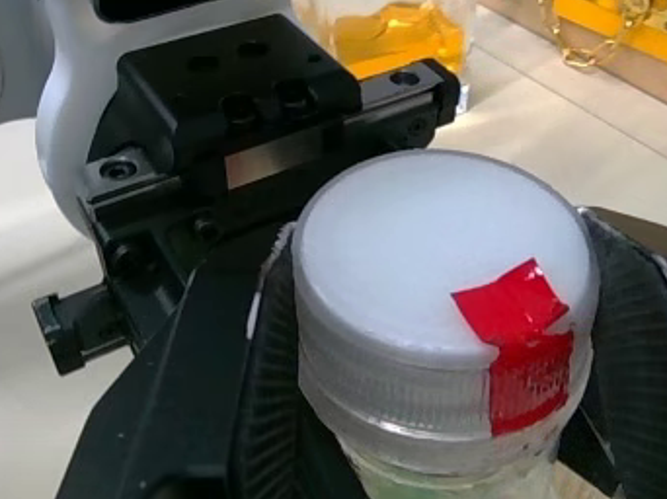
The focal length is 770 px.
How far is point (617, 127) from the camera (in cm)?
43.7
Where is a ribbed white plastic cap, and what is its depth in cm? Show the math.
Location: (410, 229)
Opposite edges: (445, 153), (445, 472)
Size in the image = 472 - 153 = 319 px
True size ≈ 4.1 cm
Distance = focal length · true size / size in the image = 770 · 4.1 / 319 = 9.9 cm
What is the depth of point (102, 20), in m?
0.13
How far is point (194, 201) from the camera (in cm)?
13.6
